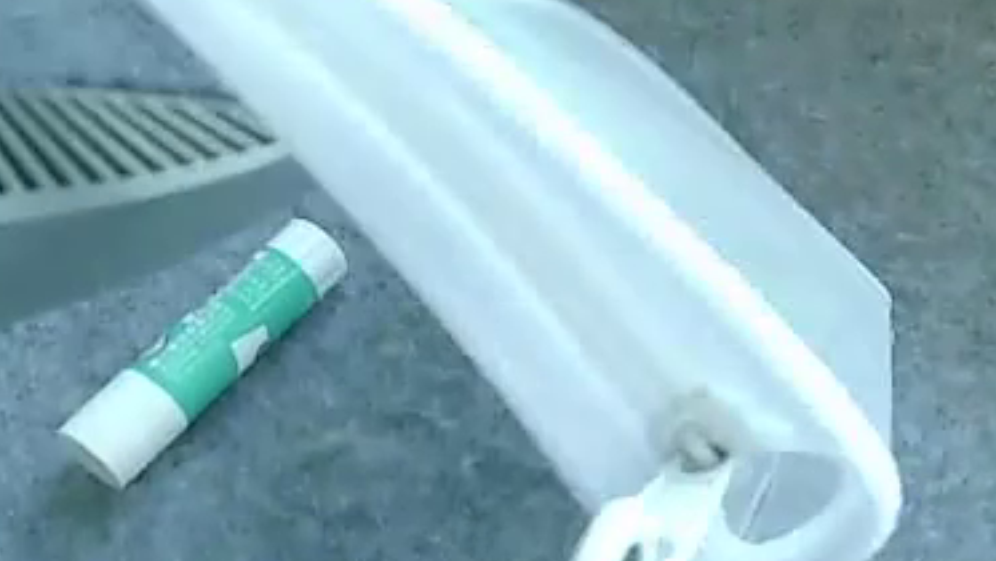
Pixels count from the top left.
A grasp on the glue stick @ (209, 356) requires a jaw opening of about 19 millimeters.
